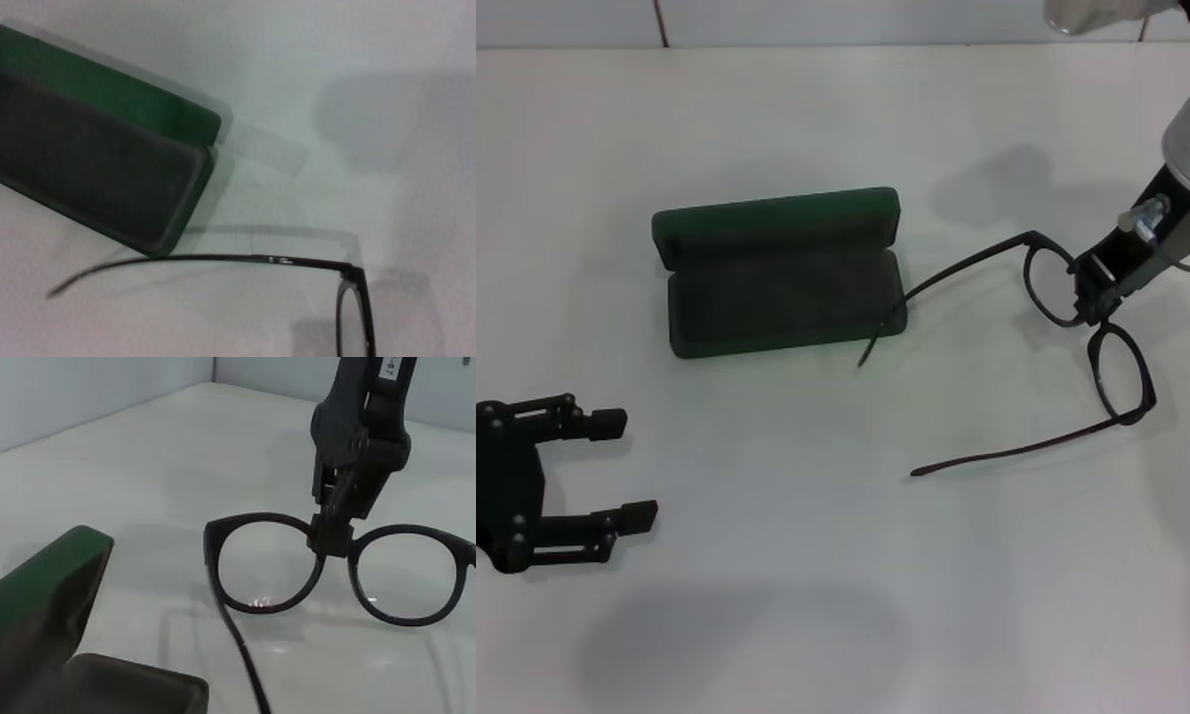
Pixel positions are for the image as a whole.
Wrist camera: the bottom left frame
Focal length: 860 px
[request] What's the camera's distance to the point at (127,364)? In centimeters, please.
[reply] 81.0 cm.
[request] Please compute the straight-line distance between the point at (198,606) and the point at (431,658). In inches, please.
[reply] 5.1 in.
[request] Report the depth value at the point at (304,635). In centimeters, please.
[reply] 45.3 cm.
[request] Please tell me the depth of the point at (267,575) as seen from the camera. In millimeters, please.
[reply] 520 mm.
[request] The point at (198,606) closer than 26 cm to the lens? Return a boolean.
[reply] False
